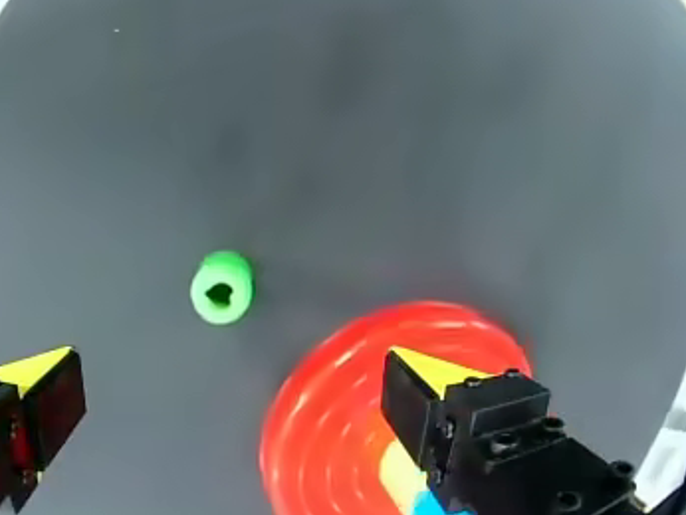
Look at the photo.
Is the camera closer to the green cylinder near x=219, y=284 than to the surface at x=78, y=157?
Yes
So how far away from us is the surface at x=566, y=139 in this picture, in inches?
Approximately 9.8 inches
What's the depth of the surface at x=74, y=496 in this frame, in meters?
Approximately 0.196 meters
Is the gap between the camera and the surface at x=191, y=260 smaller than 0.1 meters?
No
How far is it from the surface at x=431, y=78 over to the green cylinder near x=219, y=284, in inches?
Approximately 6.6 inches
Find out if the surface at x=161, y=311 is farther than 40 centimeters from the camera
No
